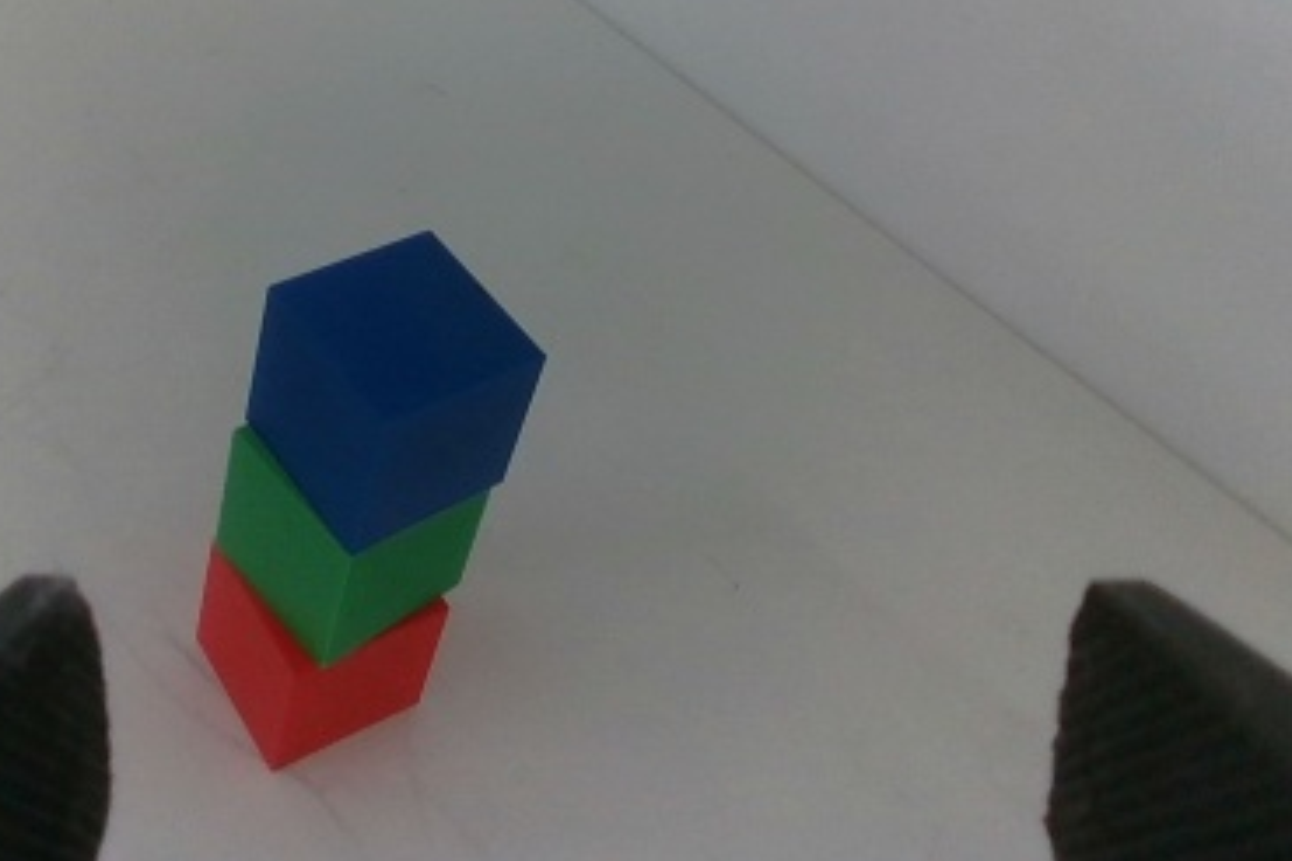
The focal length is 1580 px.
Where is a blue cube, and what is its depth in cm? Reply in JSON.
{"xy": [393, 379], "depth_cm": 36.5}
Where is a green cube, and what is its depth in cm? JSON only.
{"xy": [341, 596], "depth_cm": 40.5}
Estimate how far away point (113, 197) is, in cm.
59.6
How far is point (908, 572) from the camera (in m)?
0.56
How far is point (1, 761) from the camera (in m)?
0.09
